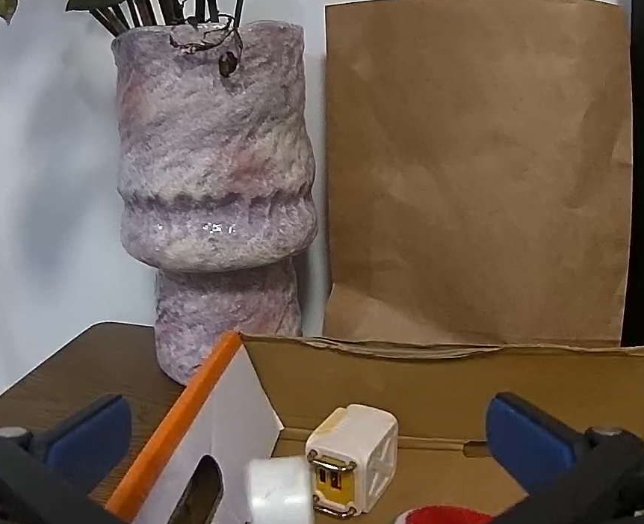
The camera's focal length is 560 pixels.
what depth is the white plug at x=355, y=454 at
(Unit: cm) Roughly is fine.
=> 25 cm
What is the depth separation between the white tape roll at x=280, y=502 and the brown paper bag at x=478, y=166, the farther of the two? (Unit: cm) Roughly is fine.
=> 12 cm
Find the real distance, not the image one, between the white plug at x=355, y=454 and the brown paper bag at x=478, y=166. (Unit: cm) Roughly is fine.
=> 19 cm
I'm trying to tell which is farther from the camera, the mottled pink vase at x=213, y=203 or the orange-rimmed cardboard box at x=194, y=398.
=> the mottled pink vase
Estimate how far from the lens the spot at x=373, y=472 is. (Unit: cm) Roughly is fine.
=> 26 cm
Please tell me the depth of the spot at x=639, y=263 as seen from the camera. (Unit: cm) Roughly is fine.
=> 31 cm
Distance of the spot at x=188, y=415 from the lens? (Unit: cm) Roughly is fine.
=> 23 cm
